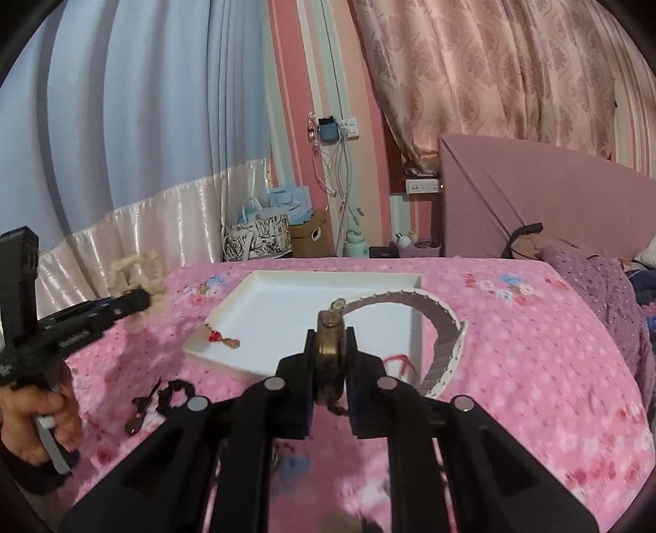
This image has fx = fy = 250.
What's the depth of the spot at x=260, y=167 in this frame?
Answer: Approx. 113.2 cm
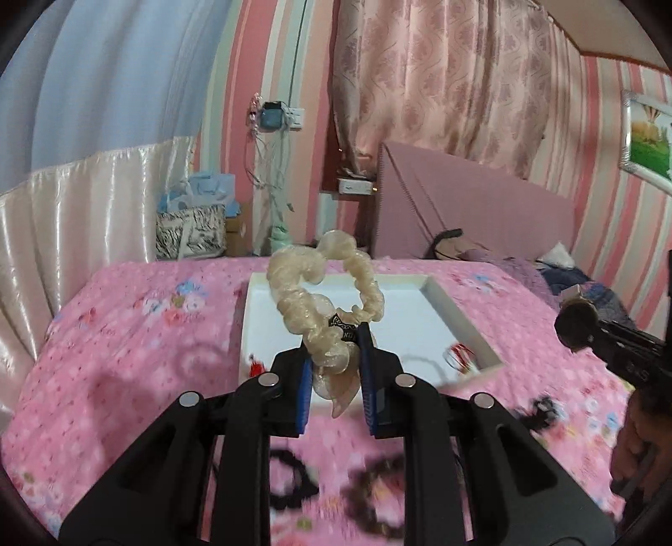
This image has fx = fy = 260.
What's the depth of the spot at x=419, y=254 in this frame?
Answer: Approx. 120.0 cm
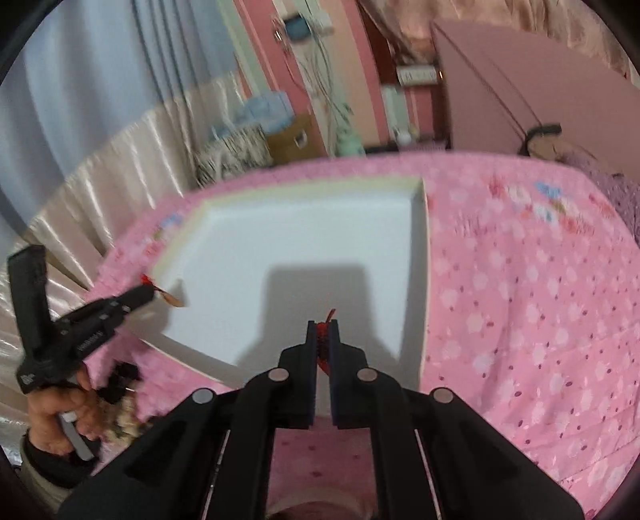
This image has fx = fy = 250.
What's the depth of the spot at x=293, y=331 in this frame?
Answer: Approx. 20.5 cm
